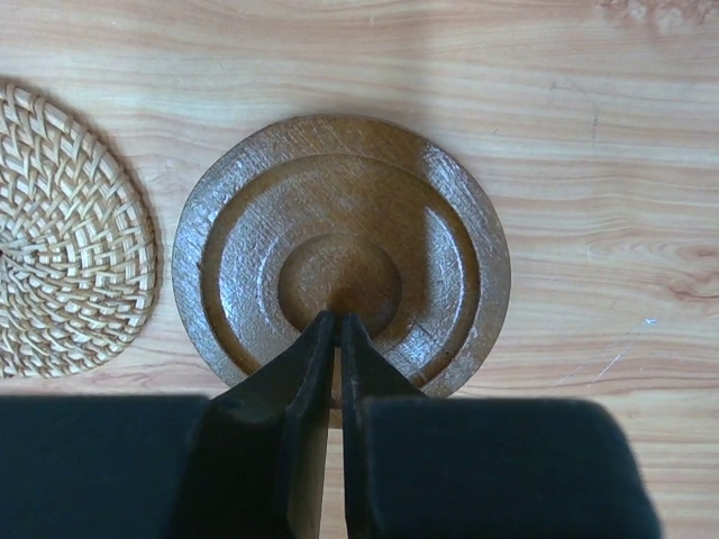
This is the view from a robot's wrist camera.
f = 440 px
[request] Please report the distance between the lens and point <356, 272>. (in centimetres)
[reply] 14 cm
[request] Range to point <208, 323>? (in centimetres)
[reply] 15 cm
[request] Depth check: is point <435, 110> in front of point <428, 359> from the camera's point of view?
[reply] yes
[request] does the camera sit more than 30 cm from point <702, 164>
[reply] no
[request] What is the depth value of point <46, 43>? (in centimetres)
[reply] 13 cm
